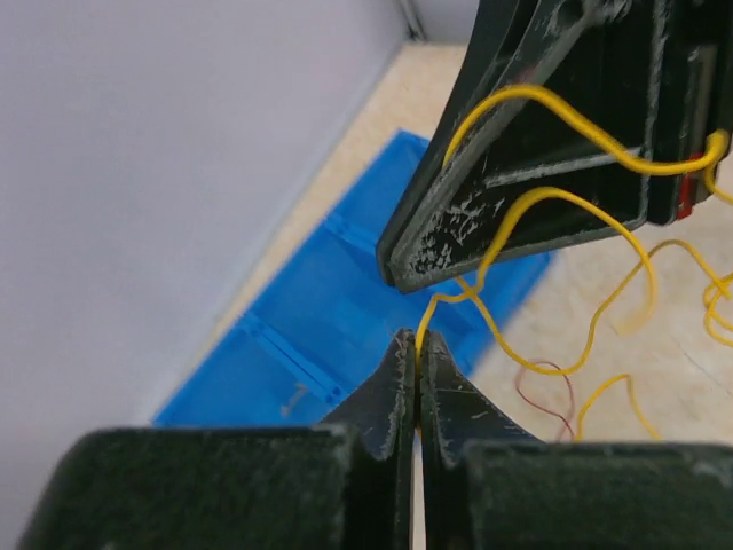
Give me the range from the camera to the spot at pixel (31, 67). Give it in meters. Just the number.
0.547
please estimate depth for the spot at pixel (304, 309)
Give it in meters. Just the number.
0.641
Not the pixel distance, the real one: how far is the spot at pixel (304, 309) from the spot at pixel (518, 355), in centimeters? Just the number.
27.1
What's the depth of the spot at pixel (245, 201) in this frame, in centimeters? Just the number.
79.1
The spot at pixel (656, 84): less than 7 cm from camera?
Nope.
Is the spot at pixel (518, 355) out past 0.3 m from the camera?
Yep.
